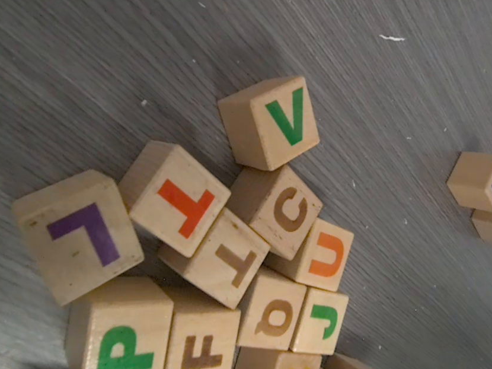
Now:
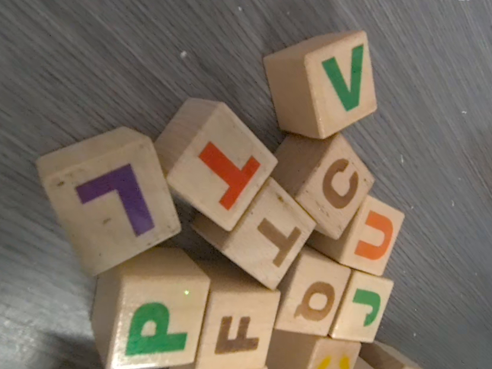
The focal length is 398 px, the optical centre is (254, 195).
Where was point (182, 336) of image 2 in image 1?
[149, 356]
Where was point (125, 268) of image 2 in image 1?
[94, 296]
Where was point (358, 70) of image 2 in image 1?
[300, 109]
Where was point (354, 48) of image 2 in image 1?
[294, 91]
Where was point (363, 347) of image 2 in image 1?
[324, 359]
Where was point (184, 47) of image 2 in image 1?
[144, 96]
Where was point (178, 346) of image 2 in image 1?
[145, 366]
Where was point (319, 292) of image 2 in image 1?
[278, 309]
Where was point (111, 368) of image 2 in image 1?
out of view
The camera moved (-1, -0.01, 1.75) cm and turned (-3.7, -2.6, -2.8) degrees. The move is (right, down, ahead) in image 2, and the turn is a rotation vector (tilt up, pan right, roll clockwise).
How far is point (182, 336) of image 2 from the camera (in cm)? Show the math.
Same point in image 1: (149, 356)
Lens distortion: small, but non-square pixels can throw off triangulation
Depth by eye: about 13.0 cm
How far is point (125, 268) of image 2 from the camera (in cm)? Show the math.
Same point in image 1: (94, 296)
Lens distortion: small, but non-square pixels can throw off triangulation
Depth by eye: about 12.1 cm
